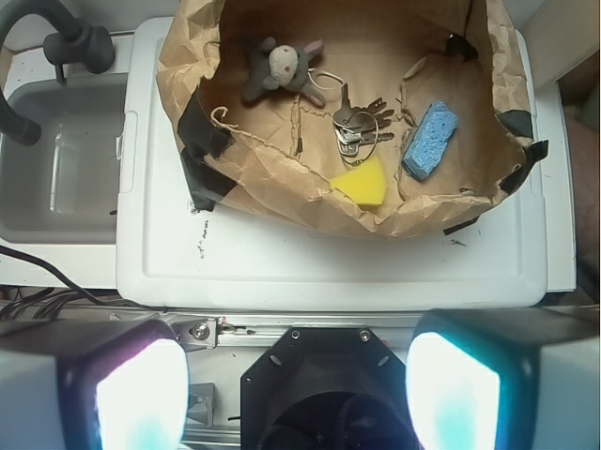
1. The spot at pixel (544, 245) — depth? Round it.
28 cm.
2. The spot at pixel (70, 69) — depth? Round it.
32 cm.
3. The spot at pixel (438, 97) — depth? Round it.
29 cm.
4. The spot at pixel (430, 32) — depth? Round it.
29 cm.
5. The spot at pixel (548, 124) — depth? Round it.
29 cm.
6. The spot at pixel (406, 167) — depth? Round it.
28 cm.
